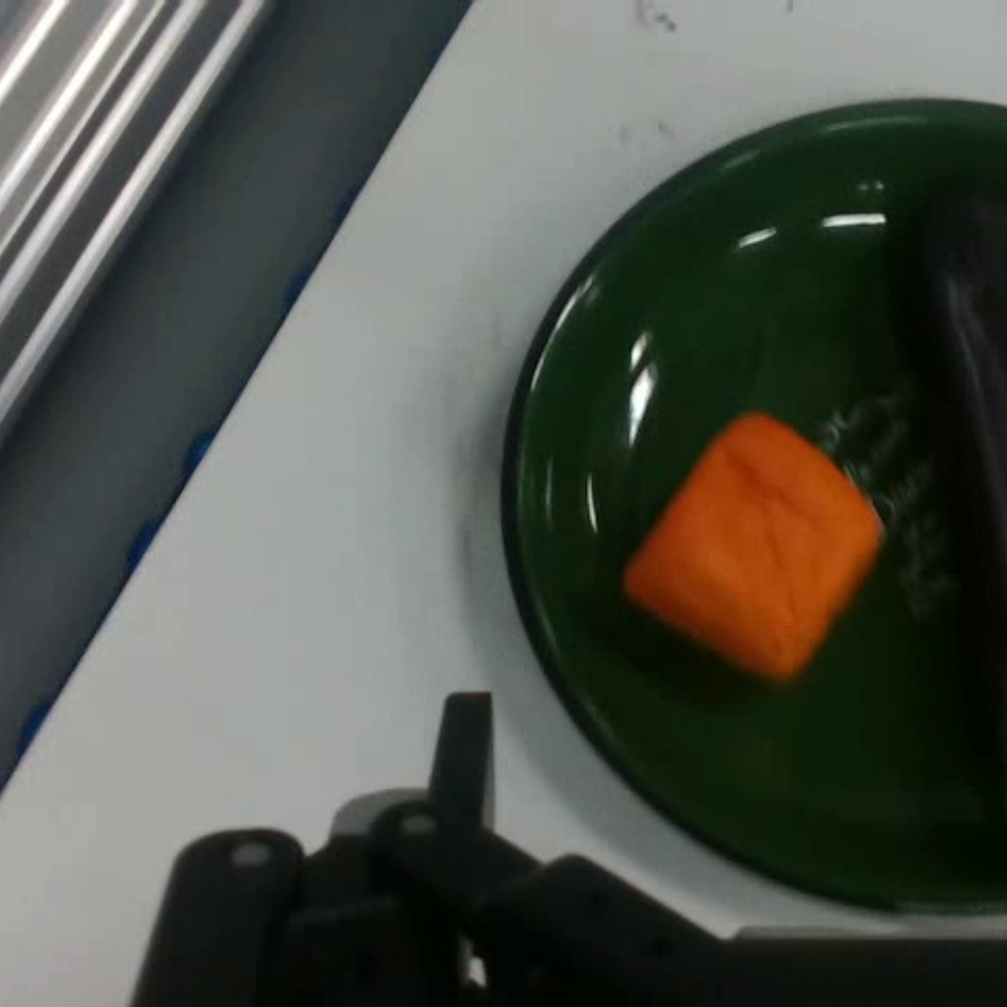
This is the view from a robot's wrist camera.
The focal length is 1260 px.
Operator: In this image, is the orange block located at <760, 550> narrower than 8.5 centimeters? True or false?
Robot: True
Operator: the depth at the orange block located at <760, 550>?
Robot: That's 312 millimeters.
